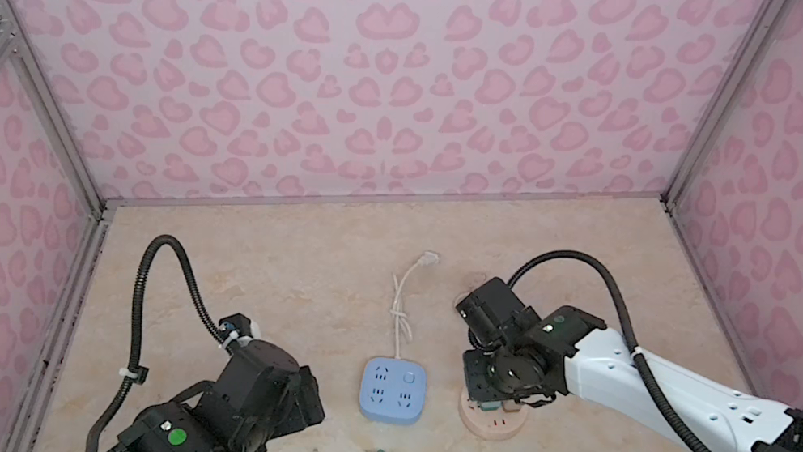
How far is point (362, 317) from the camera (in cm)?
105.0
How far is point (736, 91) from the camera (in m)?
1.042
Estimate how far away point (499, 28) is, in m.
0.991
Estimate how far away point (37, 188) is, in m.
1.080
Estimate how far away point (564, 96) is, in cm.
109.2
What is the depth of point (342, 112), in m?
1.112
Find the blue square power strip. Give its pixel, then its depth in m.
(395, 390), 0.935 m
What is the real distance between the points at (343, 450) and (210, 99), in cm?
64.7
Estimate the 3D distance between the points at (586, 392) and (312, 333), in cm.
55.3
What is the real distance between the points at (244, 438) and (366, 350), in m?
0.442
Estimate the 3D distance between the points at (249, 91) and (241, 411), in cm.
67.1
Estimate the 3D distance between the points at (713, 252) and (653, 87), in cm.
34.2
